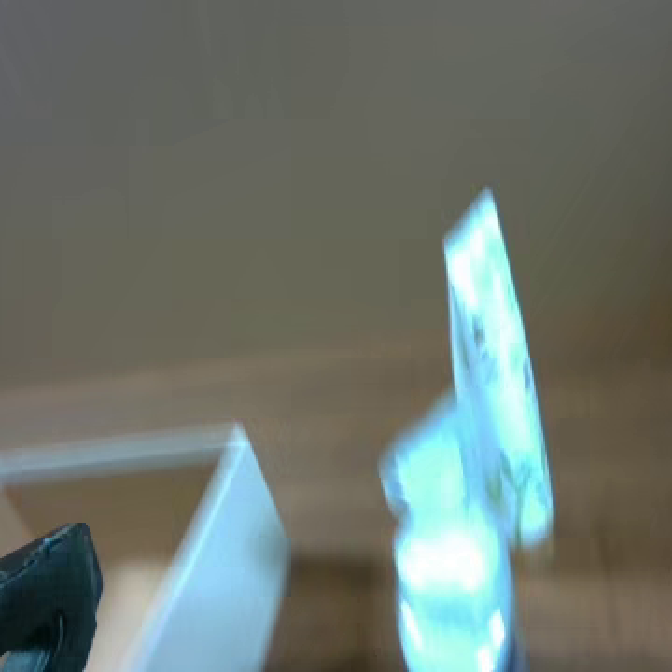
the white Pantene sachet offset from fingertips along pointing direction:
7 inches
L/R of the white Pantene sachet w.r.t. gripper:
right
